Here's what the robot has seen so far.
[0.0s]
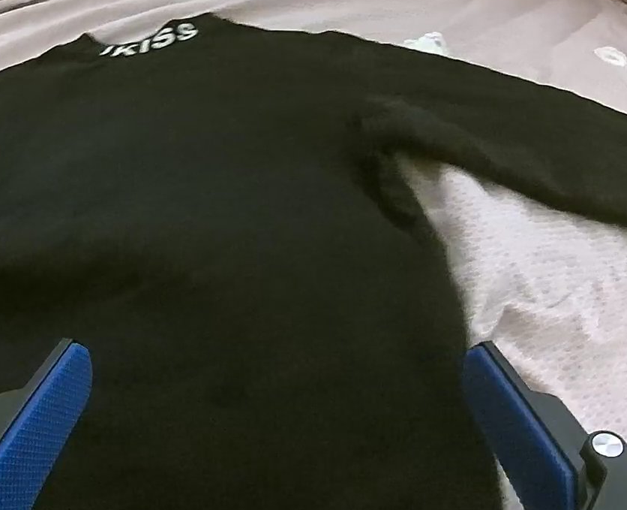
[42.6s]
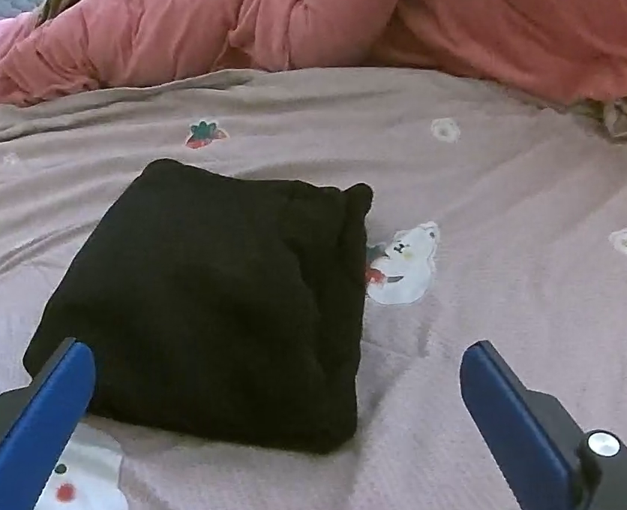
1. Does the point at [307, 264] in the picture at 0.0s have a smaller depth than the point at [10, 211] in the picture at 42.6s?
Yes.
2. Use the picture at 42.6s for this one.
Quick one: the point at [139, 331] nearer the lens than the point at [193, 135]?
Yes.
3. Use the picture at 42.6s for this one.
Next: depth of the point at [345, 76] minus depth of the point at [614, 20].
Around 210 mm.
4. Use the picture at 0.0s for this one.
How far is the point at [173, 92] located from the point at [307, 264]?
Around 197 mm.
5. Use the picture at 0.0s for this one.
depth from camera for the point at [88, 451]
Around 155 mm.
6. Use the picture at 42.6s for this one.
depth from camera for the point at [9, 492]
Around 61 mm.
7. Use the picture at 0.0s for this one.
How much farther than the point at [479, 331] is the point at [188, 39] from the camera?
Around 190 mm.
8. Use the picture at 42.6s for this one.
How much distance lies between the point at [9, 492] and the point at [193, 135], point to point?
Around 537 mm.
